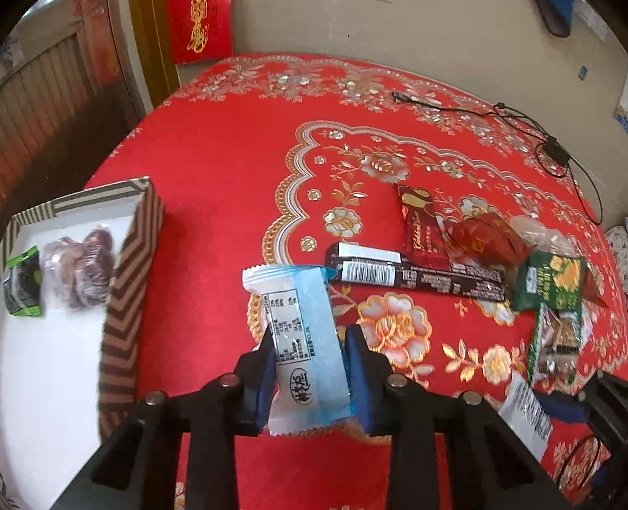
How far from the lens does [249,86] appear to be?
29.6cm

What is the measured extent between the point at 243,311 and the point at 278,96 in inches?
10.87

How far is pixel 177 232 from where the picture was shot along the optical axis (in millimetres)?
165

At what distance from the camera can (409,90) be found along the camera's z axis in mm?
343

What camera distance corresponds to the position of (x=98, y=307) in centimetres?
12.6

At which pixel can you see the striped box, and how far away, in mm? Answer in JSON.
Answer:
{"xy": [125, 271], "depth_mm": 114}

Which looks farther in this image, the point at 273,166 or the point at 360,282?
the point at 273,166

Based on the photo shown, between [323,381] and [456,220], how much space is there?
17.4 cm

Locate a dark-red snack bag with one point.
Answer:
(82, 267)

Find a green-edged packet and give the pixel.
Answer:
[22, 283]

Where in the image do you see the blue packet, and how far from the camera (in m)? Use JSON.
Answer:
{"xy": [299, 333], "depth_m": 0.103}

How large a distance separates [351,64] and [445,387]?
0.52 m

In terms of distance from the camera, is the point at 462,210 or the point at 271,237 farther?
the point at 462,210

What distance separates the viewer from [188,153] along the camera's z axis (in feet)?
0.69

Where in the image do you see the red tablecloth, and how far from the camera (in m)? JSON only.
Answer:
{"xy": [216, 180], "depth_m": 0.193}

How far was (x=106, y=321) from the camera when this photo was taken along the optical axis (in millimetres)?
91

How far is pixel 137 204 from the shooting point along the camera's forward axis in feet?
0.42

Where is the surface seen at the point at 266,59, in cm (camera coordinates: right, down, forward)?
(-8.9, -37.8, 37.5)

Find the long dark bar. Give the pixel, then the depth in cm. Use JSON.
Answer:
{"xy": [419, 275], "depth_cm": 15.1}

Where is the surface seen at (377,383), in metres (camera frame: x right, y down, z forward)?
(0.022, 0.043, 0.076)

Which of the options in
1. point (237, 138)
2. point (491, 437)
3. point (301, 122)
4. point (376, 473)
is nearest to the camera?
point (491, 437)

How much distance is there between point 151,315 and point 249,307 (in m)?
0.07

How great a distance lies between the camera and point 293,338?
102 millimetres
